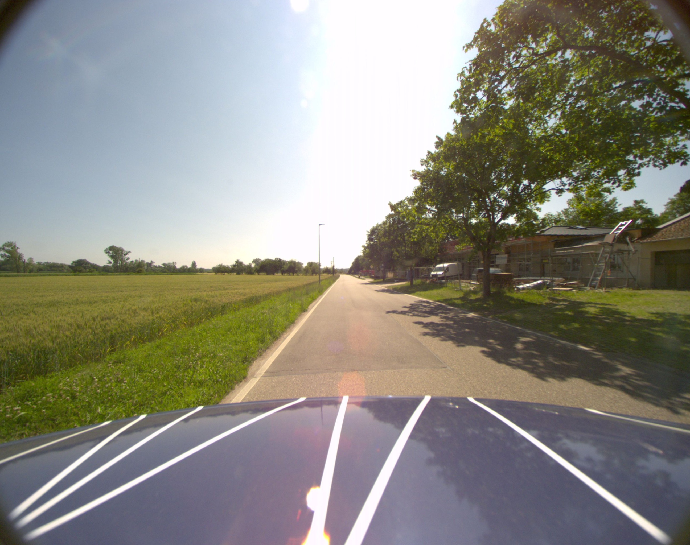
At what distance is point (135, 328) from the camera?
219 inches

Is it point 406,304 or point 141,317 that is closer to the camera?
point 141,317

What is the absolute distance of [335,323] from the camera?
8075 millimetres

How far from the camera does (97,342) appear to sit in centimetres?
465

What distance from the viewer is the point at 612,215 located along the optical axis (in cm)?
4573

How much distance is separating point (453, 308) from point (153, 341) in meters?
10.7

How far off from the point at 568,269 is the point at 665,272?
587cm

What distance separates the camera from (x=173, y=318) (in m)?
6.79

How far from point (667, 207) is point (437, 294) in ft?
176

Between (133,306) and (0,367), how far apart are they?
20.3 feet

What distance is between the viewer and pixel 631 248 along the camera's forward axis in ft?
56.2

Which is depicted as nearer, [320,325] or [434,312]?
[320,325]

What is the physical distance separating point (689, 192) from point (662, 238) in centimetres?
1723

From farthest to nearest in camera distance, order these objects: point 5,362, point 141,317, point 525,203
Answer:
point 525,203 → point 141,317 → point 5,362

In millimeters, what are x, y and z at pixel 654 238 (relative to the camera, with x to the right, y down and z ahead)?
(20065, -2400, 15777)

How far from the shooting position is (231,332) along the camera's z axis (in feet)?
20.0

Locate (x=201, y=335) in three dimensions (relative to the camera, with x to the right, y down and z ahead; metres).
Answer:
(-3.62, 1.50, 6.07)

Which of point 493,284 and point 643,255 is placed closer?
point 493,284

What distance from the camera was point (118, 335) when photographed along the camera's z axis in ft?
16.8

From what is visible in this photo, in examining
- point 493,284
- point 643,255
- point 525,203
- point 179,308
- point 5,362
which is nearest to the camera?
point 5,362

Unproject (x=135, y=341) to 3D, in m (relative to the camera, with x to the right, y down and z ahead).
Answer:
(-4.61, 1.45, 5.31)

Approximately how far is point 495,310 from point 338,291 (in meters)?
13.9

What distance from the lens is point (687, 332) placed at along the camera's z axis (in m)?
6.09
